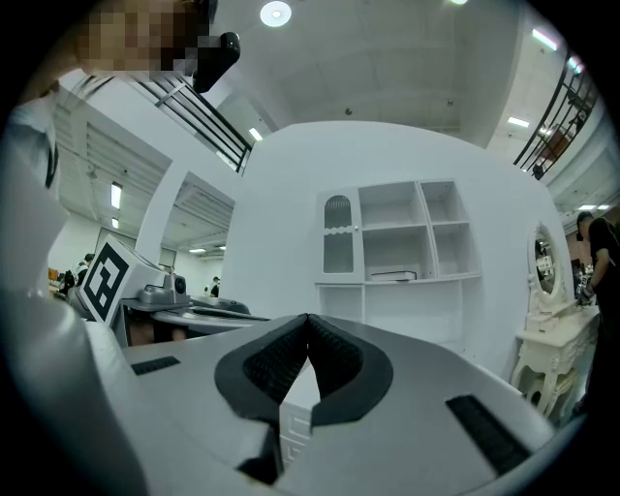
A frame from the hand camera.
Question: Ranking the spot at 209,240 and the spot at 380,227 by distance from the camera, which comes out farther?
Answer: spot at 209,240

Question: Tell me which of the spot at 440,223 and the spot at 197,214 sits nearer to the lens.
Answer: spot at 440,223

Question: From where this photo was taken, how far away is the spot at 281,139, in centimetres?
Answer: 197

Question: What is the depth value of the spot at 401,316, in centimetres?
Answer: 83

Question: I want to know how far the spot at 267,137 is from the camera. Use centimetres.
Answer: 221

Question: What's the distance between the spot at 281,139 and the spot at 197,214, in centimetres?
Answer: 214

